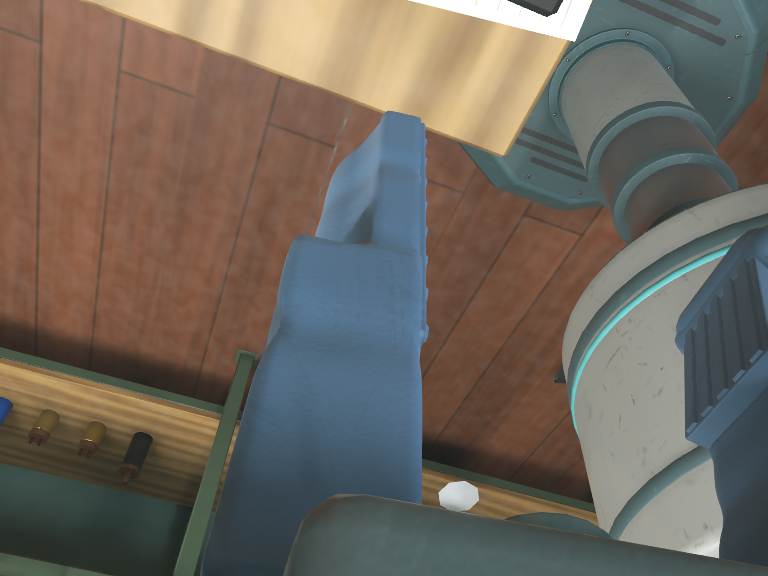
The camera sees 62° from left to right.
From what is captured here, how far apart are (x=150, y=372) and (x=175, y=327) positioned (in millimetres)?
216

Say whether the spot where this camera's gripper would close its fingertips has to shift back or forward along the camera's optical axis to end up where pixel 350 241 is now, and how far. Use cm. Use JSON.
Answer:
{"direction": "back", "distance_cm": 4.2}

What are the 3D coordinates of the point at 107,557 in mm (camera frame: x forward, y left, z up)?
(1814, 793, -772)

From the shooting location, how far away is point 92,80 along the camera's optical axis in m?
1.273

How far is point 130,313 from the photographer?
168.5 cm

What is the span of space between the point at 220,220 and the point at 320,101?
0.390 metres

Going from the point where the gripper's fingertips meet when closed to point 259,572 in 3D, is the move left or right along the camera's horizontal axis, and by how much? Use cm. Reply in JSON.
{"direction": "left", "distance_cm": 1.7}

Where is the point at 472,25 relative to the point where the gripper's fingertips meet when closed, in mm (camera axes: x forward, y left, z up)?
(232, -47, 133)

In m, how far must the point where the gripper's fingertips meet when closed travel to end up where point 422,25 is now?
0.269

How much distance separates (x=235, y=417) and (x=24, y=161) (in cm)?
76.4

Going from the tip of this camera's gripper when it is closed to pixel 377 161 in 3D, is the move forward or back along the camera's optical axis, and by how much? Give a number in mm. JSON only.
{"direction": "back", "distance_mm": 28}

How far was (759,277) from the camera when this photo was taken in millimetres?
126

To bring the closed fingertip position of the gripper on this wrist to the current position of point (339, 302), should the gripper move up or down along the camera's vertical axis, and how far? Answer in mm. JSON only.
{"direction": "down", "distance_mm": 27}

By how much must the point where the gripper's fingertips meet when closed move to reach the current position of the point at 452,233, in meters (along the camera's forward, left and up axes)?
(1.323, -0.153, 0.102)

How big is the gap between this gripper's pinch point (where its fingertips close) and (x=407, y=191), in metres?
0.037

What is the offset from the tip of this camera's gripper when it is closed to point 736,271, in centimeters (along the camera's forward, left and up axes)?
(-1.3, -7.0, -2.1)

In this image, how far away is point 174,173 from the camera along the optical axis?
1.403 metres

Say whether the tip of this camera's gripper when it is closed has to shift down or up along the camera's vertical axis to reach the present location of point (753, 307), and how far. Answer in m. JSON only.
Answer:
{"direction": "down", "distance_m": 0.029}

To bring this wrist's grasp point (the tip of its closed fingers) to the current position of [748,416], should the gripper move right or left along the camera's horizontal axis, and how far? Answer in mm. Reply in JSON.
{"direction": "right", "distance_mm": 60}

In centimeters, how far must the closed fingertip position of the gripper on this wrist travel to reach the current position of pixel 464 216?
131.0
